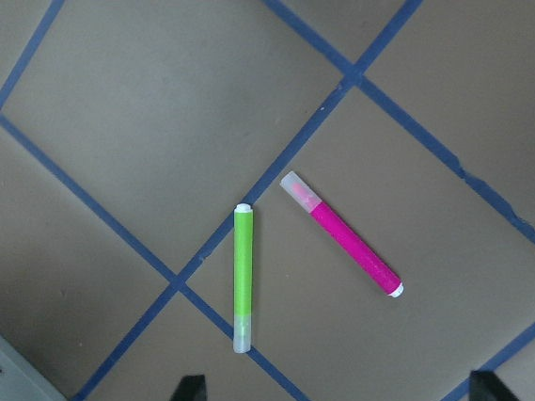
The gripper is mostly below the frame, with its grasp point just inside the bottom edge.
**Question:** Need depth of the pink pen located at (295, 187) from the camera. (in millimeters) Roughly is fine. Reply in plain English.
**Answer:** Roughly 356 mm.

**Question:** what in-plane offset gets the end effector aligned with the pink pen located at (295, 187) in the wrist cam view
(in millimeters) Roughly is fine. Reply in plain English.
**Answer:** Jog 18 mm left and 67 mm up.

